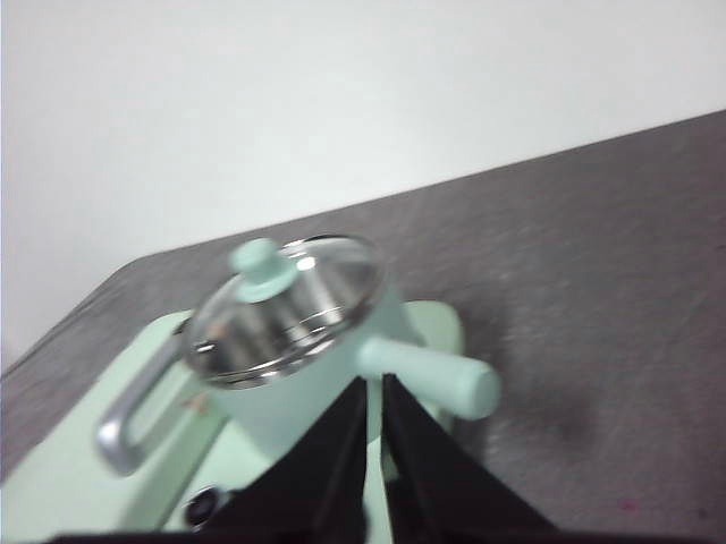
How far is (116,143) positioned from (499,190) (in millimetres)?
688

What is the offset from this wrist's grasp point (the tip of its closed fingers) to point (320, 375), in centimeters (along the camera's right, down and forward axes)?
(-3.2, 3.3, 18.1)

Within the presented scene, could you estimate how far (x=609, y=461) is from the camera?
0.32 metres

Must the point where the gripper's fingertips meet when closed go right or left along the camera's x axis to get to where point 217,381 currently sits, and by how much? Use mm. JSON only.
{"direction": "left", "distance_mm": 96}

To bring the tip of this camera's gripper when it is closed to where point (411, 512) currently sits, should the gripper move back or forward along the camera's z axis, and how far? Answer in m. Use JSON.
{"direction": "back", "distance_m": 0.040}

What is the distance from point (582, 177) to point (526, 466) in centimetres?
39.6

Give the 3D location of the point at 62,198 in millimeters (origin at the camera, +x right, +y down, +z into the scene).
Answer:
(-632, -147, 1051)

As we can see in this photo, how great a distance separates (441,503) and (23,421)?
2.626 ft

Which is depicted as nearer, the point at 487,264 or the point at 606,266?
the point at 606,266

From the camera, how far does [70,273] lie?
3.920 ft

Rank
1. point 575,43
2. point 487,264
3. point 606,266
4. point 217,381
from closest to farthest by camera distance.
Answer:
point 217,381, point 606,266, point 487,264, point 575,43

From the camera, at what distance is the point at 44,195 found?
1.06 metres

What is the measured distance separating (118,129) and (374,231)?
0.52m

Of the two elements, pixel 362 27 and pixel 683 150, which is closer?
pixel 683 150

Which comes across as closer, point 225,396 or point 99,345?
point 225,396

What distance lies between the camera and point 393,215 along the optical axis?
0.75 meters

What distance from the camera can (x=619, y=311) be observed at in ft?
1.37

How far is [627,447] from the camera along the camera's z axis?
324mm

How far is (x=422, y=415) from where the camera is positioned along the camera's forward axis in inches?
3.91

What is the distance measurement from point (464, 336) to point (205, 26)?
60.0cm

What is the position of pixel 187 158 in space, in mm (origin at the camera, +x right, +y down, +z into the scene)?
(-323, -198, 901)

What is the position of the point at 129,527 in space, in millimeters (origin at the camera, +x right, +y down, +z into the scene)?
(-158, 168, 334)

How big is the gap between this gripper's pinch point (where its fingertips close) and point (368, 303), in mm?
195

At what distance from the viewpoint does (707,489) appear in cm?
28.6

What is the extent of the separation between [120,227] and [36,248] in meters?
0.28

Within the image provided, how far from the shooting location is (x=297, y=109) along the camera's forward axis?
0.79 meters

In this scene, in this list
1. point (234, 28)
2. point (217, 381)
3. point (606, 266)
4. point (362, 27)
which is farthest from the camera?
point (234, 28)
